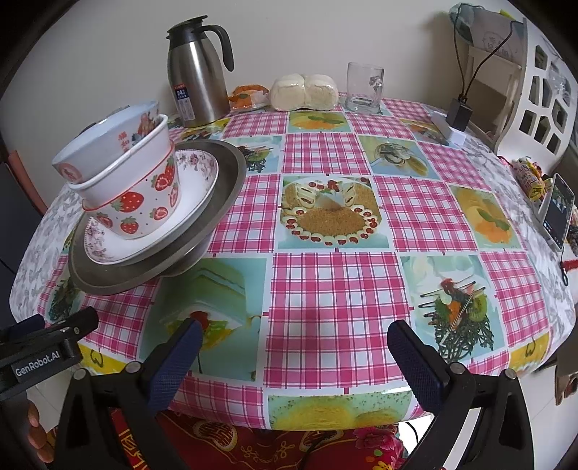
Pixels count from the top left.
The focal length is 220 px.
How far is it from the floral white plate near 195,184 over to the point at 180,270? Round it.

4 inches.

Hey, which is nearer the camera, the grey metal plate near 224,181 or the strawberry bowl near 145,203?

The strawberry bowl.

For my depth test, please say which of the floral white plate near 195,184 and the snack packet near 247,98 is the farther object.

The snack packet.

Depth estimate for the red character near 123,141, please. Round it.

4 inches.

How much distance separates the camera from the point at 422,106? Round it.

17 inches.

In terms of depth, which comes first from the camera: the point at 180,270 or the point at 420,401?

The point at 420,401.

